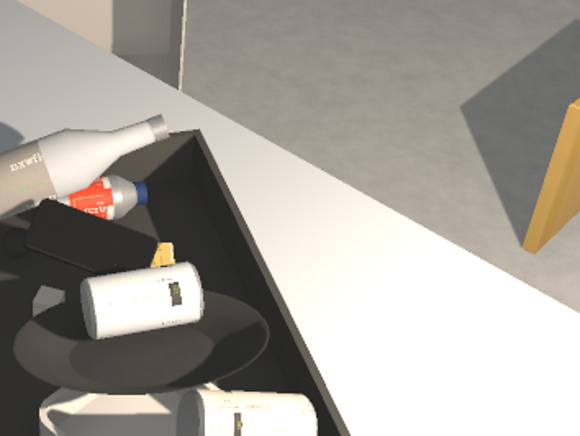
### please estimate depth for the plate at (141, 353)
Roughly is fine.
118 centimeters.

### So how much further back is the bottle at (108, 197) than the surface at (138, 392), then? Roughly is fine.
33 centimeters.

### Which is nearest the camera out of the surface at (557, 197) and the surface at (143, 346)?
The surface at (143, 346).

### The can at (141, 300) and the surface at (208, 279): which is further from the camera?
The surface at (208, 279).

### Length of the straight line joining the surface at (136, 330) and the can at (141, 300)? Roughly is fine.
4 centimeters.

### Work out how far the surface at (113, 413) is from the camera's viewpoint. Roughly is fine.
120 centimeters.

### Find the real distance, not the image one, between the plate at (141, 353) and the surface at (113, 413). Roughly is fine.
8 centimeters.

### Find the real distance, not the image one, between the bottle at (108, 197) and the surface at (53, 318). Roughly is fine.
22 centimeters.

